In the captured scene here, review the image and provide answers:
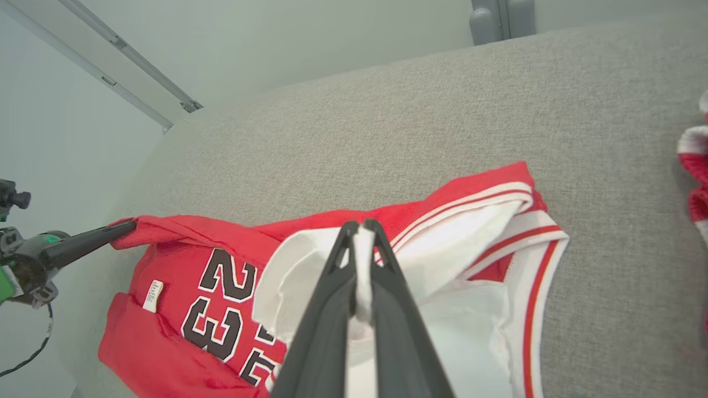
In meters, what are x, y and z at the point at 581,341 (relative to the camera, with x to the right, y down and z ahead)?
(0.104, 0.065, 0.134)

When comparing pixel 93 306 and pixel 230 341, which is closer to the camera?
pixel 230 341

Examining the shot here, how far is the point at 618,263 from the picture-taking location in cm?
14.1

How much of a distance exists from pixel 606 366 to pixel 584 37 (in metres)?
0.216

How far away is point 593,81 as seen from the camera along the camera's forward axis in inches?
7.65

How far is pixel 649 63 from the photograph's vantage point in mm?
180

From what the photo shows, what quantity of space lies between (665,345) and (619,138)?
0.111m

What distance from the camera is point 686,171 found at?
0.144m

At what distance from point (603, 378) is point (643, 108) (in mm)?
151

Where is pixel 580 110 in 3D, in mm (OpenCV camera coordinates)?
(144, -56, 189)

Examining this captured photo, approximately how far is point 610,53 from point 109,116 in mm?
1018

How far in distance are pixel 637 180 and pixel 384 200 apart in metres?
0.148

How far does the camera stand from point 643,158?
0.158 meters

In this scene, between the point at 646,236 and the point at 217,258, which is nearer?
the point at 646,236

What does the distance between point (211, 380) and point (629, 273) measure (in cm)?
27.1

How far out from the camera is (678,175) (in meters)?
0.145

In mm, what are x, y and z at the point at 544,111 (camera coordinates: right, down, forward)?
(128, -59, 202)

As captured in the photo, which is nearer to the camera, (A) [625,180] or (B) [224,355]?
(A) [625,180]

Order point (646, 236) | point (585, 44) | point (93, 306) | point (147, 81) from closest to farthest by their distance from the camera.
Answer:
1. point (646, 236)
2. point (585, 44)
3. point (93, 306)
4. point (147, 81)

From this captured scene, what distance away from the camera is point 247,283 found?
251mm

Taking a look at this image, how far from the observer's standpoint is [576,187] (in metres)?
0.167

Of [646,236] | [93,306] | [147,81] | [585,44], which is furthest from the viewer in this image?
[147,81]

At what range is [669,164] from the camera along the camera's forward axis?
150 millimetres
